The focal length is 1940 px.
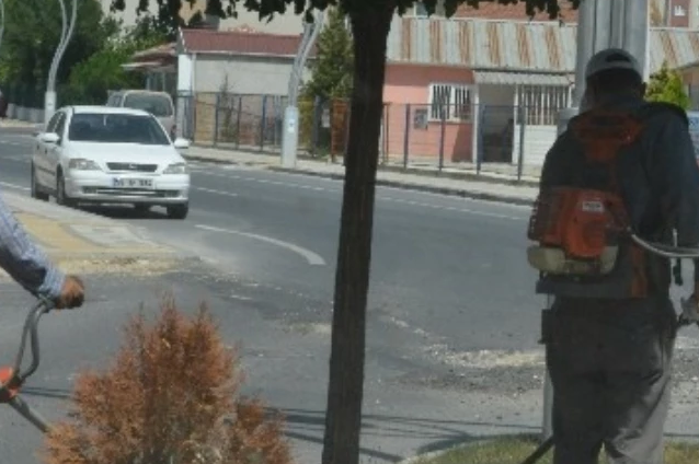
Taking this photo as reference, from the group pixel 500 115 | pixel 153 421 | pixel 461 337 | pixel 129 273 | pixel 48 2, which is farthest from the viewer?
pixel 48 2

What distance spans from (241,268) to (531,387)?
785 cm

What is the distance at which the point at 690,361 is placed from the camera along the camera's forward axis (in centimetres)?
1407

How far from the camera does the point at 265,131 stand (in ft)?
190

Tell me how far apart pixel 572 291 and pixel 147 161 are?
831 inches

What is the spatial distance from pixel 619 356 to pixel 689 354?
8.27m

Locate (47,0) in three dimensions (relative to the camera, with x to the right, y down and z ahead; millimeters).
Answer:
(-11916, -9148, 75957)

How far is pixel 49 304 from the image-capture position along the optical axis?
18.1 ft

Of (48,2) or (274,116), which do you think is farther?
(48,2)

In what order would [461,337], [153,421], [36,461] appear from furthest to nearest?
[461,337], [36,461], [153,421]

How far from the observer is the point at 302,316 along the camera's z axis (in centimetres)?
1622

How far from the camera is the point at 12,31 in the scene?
3026 inches

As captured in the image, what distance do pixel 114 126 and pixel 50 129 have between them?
1.80 m

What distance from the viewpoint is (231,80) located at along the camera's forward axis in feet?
220

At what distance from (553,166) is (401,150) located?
4504 centimetres

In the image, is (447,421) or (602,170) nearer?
(602,170)

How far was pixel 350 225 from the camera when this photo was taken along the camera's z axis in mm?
6653

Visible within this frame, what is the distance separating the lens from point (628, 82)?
257 inches

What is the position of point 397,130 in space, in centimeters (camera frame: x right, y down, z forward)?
(128, -272, 5190)

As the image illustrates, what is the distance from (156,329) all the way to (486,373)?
8261 millimetres

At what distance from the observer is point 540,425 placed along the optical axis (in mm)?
11345

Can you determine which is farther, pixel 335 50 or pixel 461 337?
pixel 335 50

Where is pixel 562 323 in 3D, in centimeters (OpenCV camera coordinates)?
(71, 31, 652)
